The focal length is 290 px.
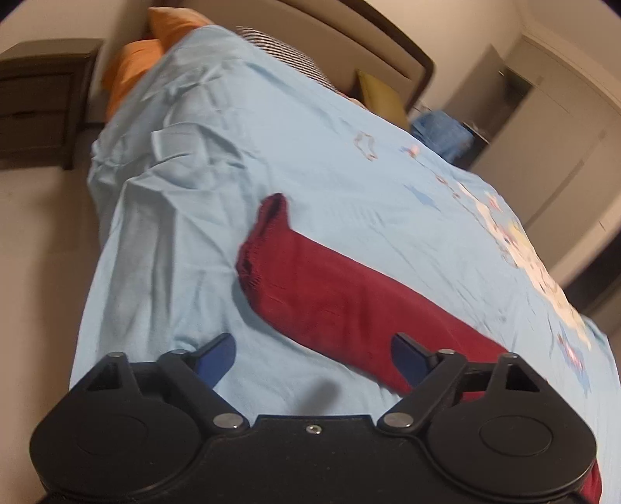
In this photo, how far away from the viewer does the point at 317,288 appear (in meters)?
0.213

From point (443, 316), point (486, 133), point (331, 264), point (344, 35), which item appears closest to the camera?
point (331, 264)

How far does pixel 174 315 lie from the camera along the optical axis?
134 mm

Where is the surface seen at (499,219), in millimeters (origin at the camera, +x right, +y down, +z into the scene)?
(873, -228, 1163)

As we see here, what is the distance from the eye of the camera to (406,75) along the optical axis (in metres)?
1.590

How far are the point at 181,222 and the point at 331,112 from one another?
416mm

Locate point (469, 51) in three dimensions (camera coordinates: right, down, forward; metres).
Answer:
(1.411, -1.973, 1.810)

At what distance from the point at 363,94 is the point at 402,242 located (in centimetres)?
138.6

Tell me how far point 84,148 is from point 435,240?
5.014 ft

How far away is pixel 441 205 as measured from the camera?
67.0 centimetres

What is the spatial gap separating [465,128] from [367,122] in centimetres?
269.5

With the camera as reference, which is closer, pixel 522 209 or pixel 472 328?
pixel 472 328

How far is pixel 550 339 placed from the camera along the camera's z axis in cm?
55.0

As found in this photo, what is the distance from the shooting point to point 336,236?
29.6cm

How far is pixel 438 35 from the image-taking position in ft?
5.189

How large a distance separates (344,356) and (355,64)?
1.686 metres

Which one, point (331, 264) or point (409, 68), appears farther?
point (409, 68)

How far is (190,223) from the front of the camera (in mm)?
166

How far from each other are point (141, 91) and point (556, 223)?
3.061 m

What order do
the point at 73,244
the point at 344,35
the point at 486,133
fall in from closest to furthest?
the point at 73,244 < the point at 344,35 < the point at 486,133

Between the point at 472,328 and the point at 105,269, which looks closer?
the point at 105,269

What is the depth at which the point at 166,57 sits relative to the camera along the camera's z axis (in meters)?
0.341

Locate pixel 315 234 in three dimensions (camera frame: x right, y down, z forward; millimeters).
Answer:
(1, -31, 272)
